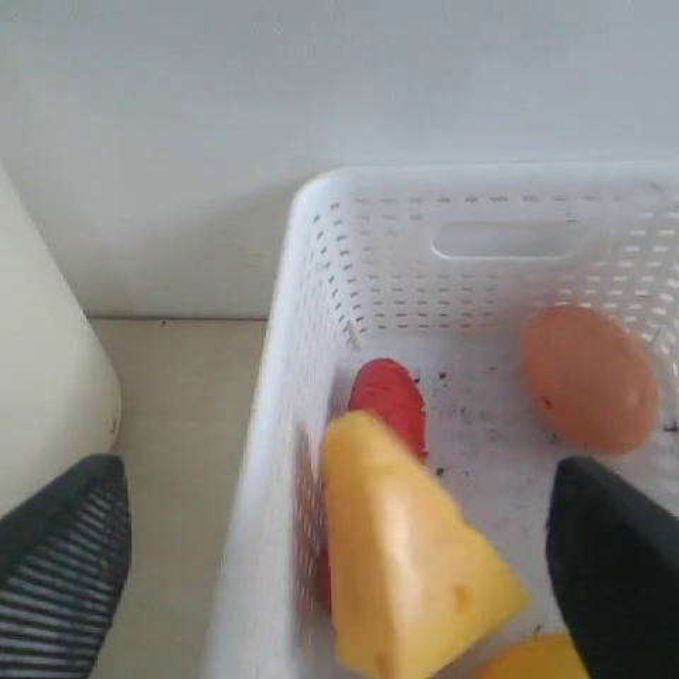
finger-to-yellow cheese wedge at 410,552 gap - 71 millimeters.
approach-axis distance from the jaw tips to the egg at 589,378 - 114 millimeters.
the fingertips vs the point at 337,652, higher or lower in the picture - Higher.
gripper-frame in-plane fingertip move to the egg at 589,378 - Right 86 millimeters, down 31 millimeters.
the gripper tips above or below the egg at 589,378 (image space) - Below.
